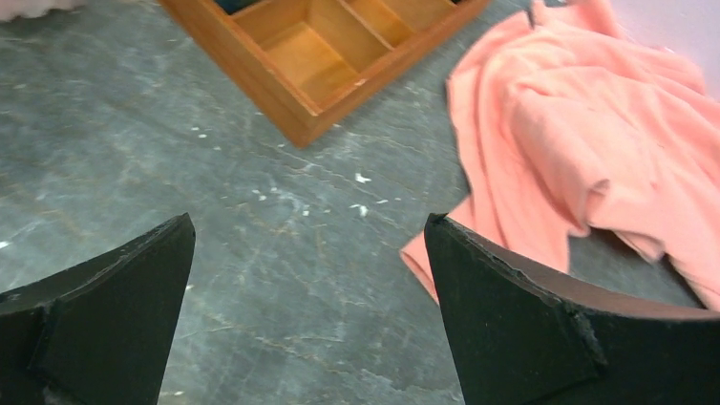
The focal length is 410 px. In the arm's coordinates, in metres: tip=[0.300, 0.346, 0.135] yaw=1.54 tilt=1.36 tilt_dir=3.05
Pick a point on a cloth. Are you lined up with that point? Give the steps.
Cloth: pixel (586, 114)
Where the gripper would land if lowered straight down: (261, 290)
Error right in the picture ≈ 0.244 m
Error up in the picture ≈ 0.137 m
Picture right, in the arm's axes = (cos(yaw), sin(yaw)) = (cos(1.54), sin(1.54)) = (0.031, 1.000)
Picture up, in the arm's axes = (-sin(yaw), cos(yaw)) = (-1.000, 0.031)
Move = error right × picture right + error up × picture up = 0.244 × (0.031, 1.000) + 0.137 × (-1.000, 0.031) = (-0.129, 0.248) m
Goal = tip + move = (0.300, 0.346) + (-0.129, 0.248) = (0.171, 0.594) m
Distance to move = √((-0.129)² + 0.248²) = 0.280 m
Lined up (within 0.02 m)? 0.280 ≥ 0.02, so no
